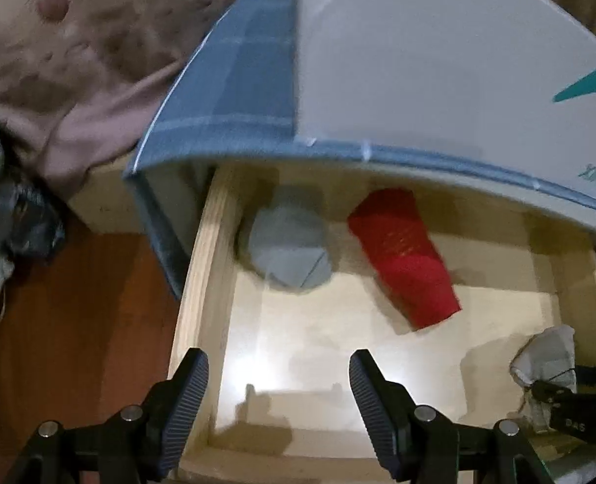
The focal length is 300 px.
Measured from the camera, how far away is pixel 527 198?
0.498 feet

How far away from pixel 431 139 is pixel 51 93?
654mm

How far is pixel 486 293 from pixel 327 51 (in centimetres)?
27.1

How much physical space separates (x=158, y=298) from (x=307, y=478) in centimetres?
52.3

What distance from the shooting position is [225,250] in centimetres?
22.4

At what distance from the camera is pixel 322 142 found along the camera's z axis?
0.151 m

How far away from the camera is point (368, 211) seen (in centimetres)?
25.4

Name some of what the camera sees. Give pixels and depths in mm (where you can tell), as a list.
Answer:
- white box (430,72): 110 mm
- rolled red underwear (403,263): 228 mm
- blue checked cloth (244,77): 184 mm
- leaf-patterned curtain (77,33)
- wooden floor (87,327): 517 mm
- open wooden drawer (204,278): 185 mm

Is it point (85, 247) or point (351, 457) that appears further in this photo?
point (85, 247)

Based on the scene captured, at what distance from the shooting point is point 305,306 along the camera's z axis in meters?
0.250

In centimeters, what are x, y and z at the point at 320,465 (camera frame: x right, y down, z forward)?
(1.8, 15.1, 16.4)

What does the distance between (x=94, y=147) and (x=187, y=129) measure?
1.338ft

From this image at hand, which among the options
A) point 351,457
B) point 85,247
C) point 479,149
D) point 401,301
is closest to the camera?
point 479,149

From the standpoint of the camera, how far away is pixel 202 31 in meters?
0.391

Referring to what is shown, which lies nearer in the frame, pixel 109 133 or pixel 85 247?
pixel 109 133

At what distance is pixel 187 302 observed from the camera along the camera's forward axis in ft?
0.570

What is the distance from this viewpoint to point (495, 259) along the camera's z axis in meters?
0.283

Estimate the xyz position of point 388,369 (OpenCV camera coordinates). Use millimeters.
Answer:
(77, 104, 227)
